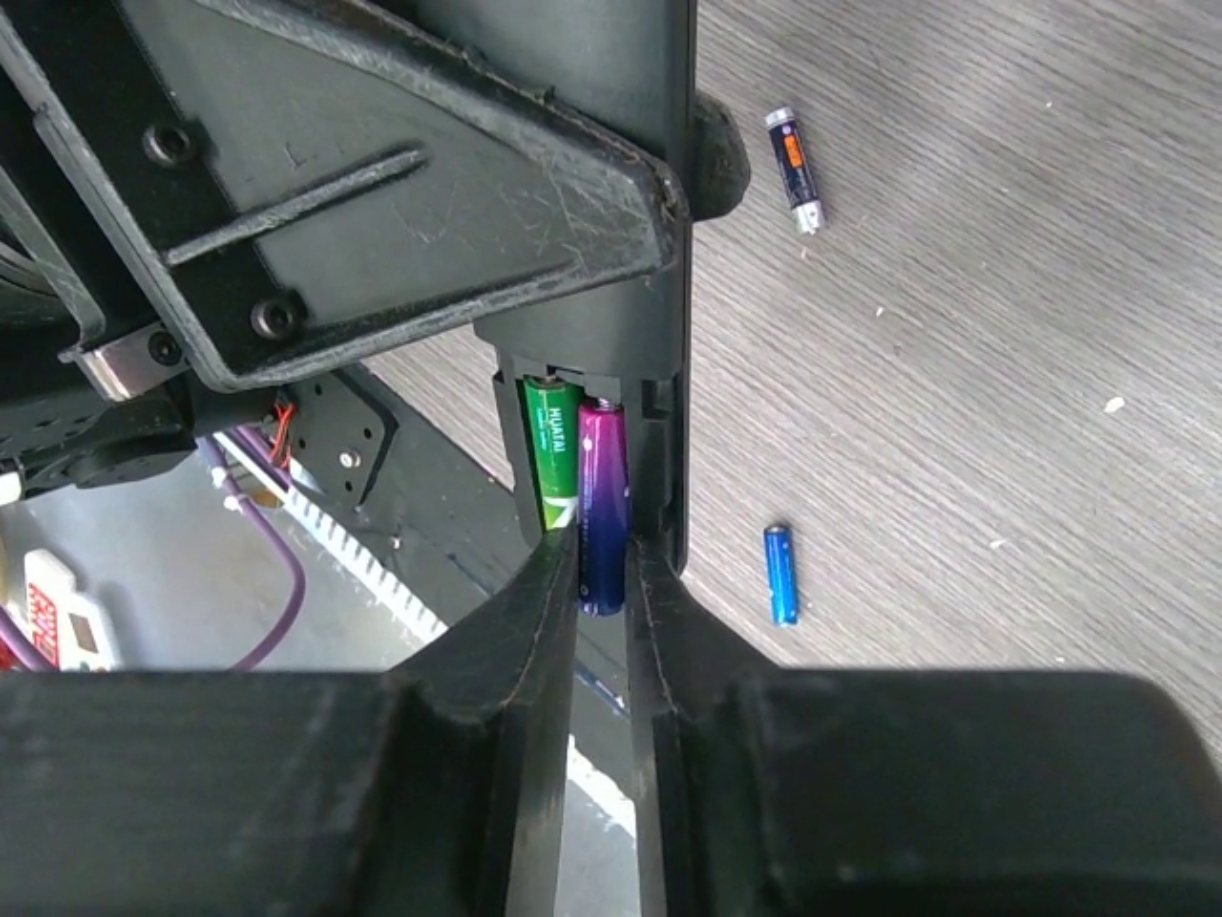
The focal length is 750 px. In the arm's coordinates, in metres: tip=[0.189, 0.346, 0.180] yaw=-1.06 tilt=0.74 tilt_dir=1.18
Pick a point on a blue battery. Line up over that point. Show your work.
Blue battery: at (778, 543)
Where the gripper would land: (599, 548)
Error right in the picture ~ -0.009 m (as if seen from straight overhead; perspective puts the point's pixel right of the landing spot)
Error up in the picture ~ -0.064 m
Picture right, in the arm's axes = (cos(yaw), sin(yaw)) = (cos(-1.06), sin(-1.06)) = (0.489, -0.872)
Picture up, in the arm's axes = (-sin(yaw), cos(yaw)) = (0.872, 0.489)
Move = error right * picture right + error up * picture up = -0.009 * (0.489, -0.872) + (-0.064) * (0.872, 0.489) = (-0.060, -0.023) m
Target = tip + move = (0.189, 0.346) + (-0.060, -0.023) = (0.129, 0.323) m
Length of the move = sqrt((-0.060)**2 + (-0.023)**2) = 0.064 m
Lined up before moving (within 0.02 m)? 0.064 >= 0.02, so no
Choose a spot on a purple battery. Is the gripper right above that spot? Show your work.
Purple battery: at (600, 419)
Where the gripper would land: (599, 548)
Error right in the picture ~ 0.004 m
Error up in the picture ~ 0.028 m
Picture right, in the arm's axes = (cos(yaw), sin(yaw)) = (cos(-1.06), sin(-1.06)) = (0.489, -0.872)
Picture up, in the arm's axes = (-sin(yaw), cos(yaw)) = (0.872, 0.489)
Move = error right * picture right + error up * picture up = 0.004 * (0.489, -0.872) + 0.028 * (0.872, 0.489) = (0.026, 0.010) m
Target = tip + move = (0.189, 0.346) + (0.026, 0.010) = (0.215, 0.356) m
Length of the move = sqrt(0.026**2 + 0.010**2) = 0.028 m
Lined up (within 0.02 m)? 0.028 >= 0.02, so no
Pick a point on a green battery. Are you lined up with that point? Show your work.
Green battery: at (554, 400)
Where the gripper would land: (599, 548)
Error right in the picture ~ -0.003 m
Error up in the picture ~ 0.031 m
Picture right, in the arm's axes = (cos(yaw), sin(yaw)) = (cos(-1.06), sin(-1.06)) = (0.489, -0.872)
Picture up, in the arm's axes = (-sin(yaw), cos(yaw)) = (0.872, 0.489)
Move = error right * picture right + error up * picture up = -0.003 * (0.489, -0.872) + 0.031 * (0.872, 0.489) = (0.026, 0.018) m
Target = tip + move = (0.189, 0.346) + (0.026, 0.018) = (0.215, 0.364) m
Length of the move = sqrt(0.026**2 + 0.018**2) = 0.032 m
Lined up (within 0.02 m)? 0.032 >= 0.02, so no
